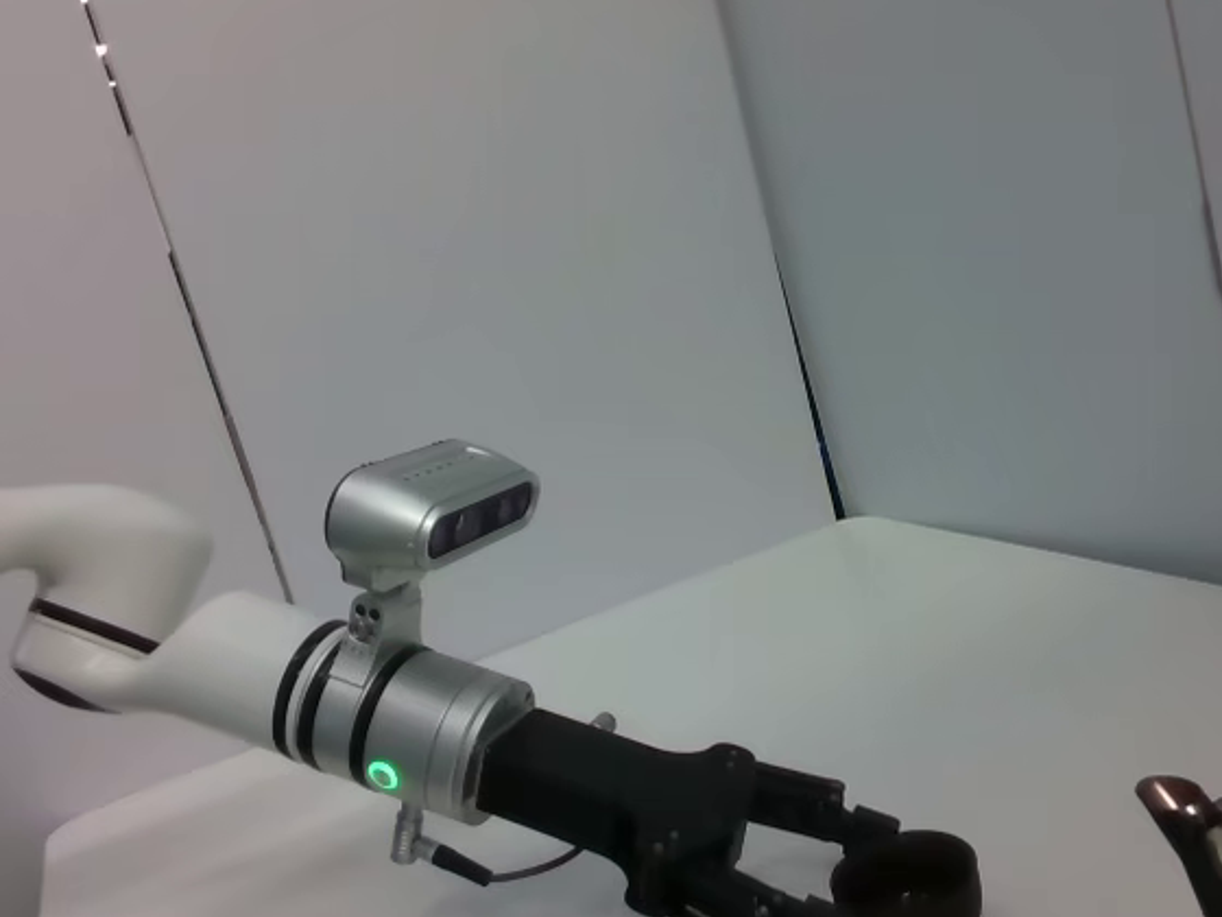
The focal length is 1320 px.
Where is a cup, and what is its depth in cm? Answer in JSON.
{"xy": [906, 900], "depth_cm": 45.3}
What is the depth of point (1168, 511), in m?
0.75
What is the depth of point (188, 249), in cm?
81.5
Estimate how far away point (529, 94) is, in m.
0.90
